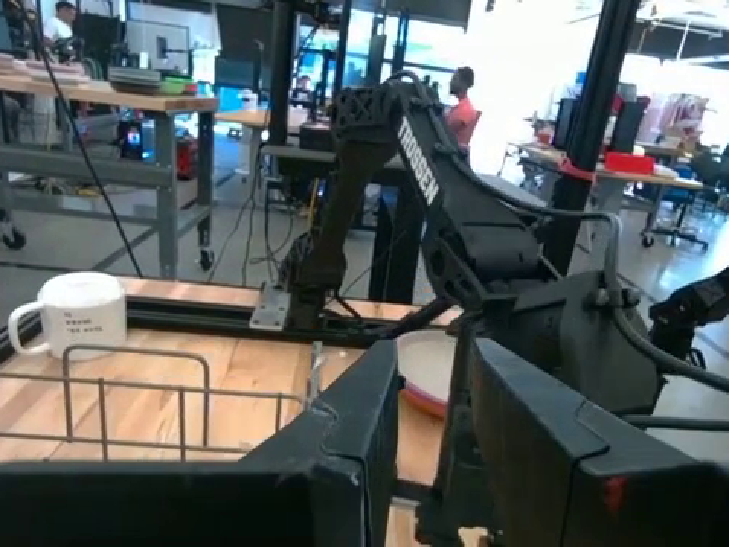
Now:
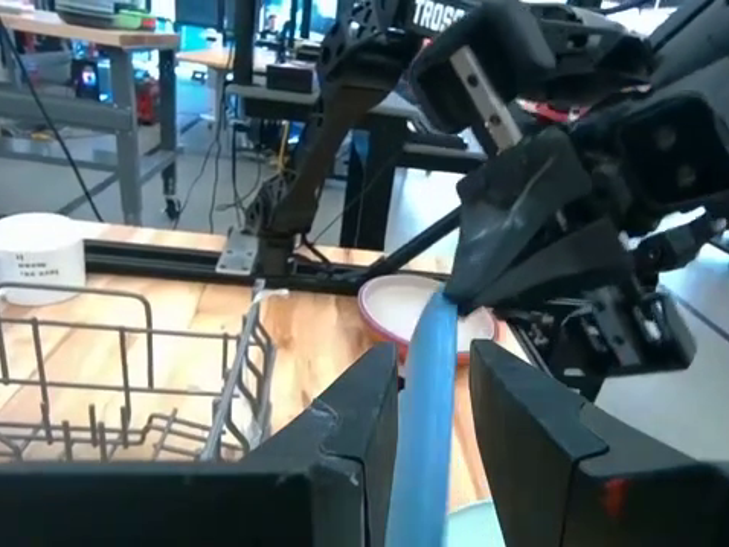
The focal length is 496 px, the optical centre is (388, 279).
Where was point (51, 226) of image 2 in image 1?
[97, 284]
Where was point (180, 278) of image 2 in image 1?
[215, 333]
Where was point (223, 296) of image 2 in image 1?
[255, 351]
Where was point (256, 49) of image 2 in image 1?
[290, 109]
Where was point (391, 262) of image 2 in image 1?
[420, 317]
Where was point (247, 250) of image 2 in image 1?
[279, 305]
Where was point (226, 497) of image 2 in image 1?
on the gripper
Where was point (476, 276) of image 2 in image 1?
moved
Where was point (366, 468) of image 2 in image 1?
on the gripper
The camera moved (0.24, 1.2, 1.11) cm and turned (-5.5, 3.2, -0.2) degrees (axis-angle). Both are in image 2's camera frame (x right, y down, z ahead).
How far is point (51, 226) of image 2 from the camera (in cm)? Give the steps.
Match in image 1: (97, 284)
Lens distortion: small
With the camera's turn undone = (97, 284) rotated by (5.5, -3.2, 0.2) degrees = (57, 234)
Shift in y = 234 − 226 = 8 px, too small to triangulate
Depth by eye ≈ 62.8 cm
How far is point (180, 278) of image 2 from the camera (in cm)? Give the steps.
Match in image 1: (215, 333)
Lens distortion: small
With the camera's turn undone = (215, 333) rotated by (5.5, -3.2, 0.2) degrees = (184, 285)
Shift in y = 285 − 278 = 7 px, too small to triangulate
Depth by eye ≈ 72.2 cm
